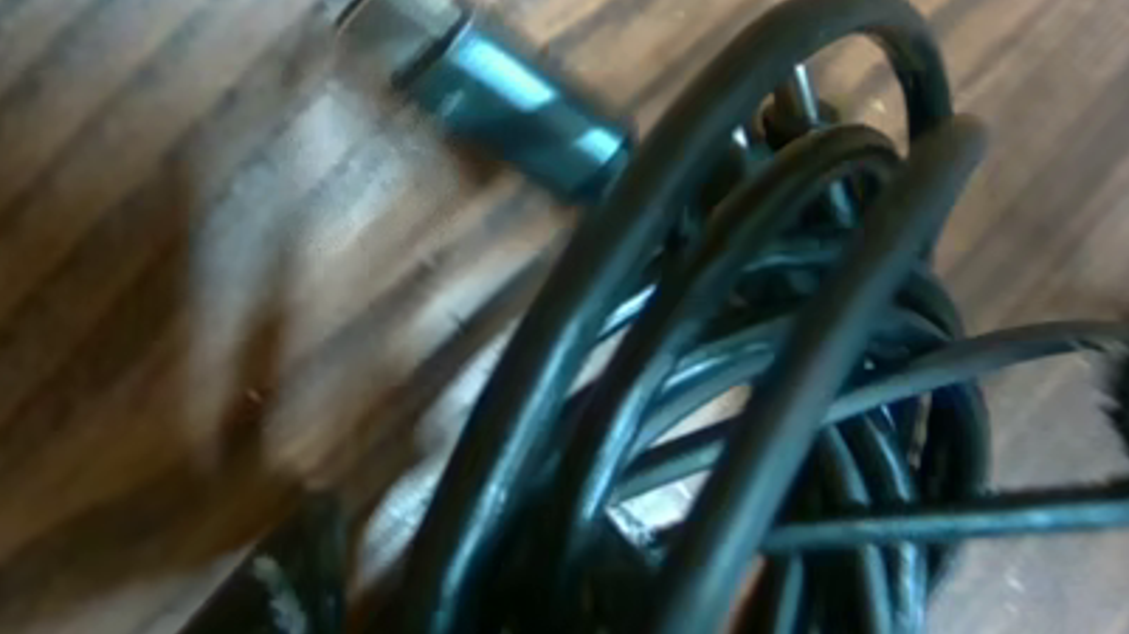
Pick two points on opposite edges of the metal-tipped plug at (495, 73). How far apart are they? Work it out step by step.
Physical size ≈ 1.3 cm
Edges: (448, 131), (523, 39)
Apparent size = √((523 - 448)² + (131 - 39)²) = 119 px
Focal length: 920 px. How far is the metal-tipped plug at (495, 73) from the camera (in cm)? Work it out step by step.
Depth = focal length × physical size / apparent size = 920 × 1.3 / 119 = 10.1 cm
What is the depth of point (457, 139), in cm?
10.2
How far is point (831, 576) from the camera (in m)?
0.119
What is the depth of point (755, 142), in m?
0.111
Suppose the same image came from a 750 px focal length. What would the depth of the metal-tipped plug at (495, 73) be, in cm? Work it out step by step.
Depth = focal length × physical size / apparent size = 750 × 1.3 / 119 = 8.2 cm
